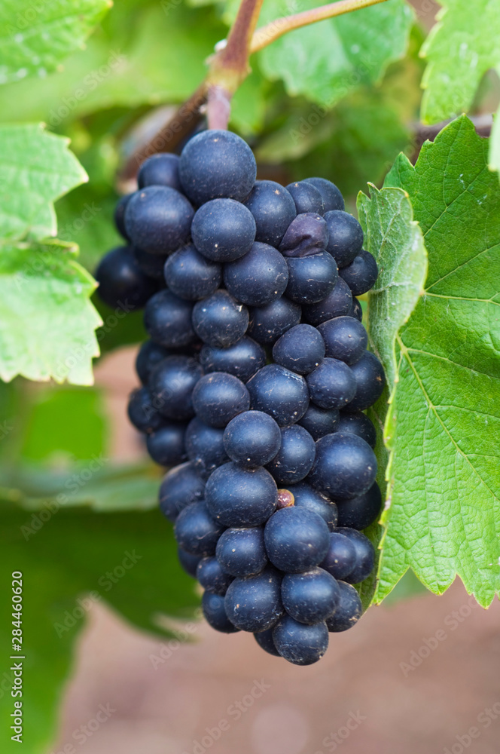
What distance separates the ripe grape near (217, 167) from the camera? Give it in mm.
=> 208 mm
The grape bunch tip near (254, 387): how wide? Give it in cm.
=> 5.3 cm
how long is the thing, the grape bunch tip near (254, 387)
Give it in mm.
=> 113 mm
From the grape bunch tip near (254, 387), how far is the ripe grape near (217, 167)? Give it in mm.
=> 46 mm
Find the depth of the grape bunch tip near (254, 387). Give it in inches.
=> 8.2 in
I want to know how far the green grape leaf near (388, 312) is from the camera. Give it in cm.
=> 21.1 cm
